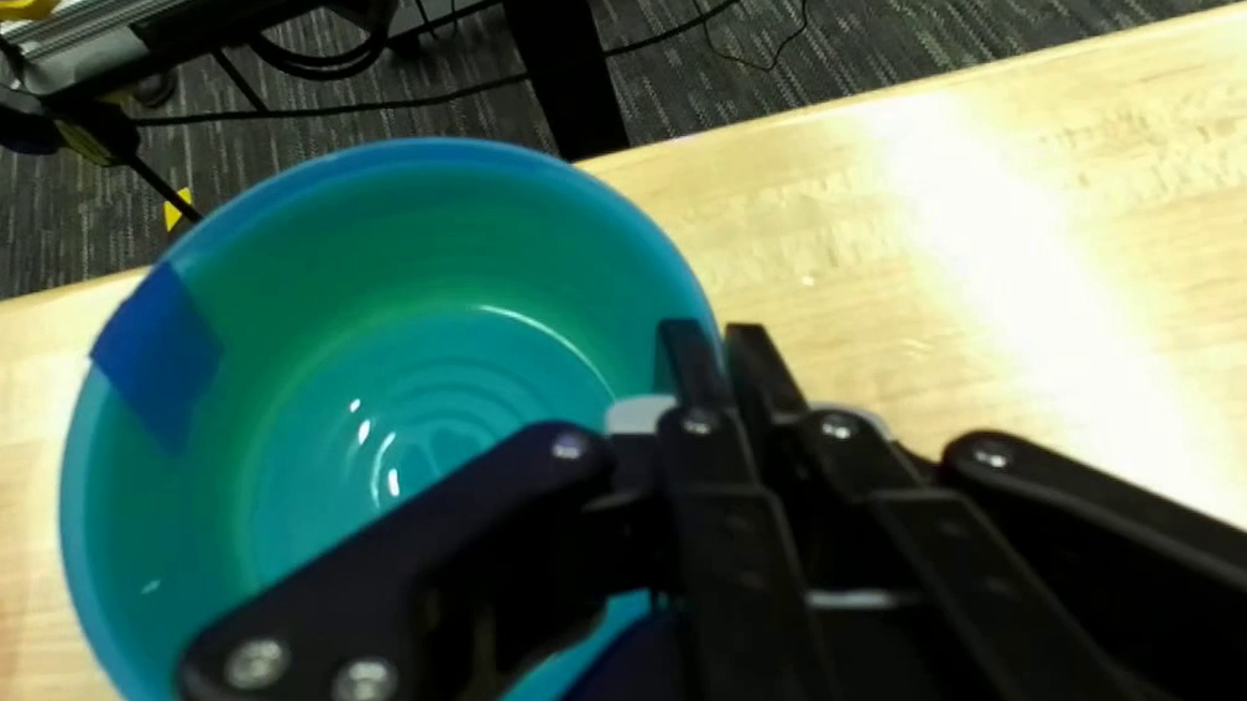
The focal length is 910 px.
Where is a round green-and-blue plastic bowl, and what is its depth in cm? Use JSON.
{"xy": [356, 335], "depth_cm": 20.9}
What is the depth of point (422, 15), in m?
1.576
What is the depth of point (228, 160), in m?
1.643
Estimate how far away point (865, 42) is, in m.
1.417
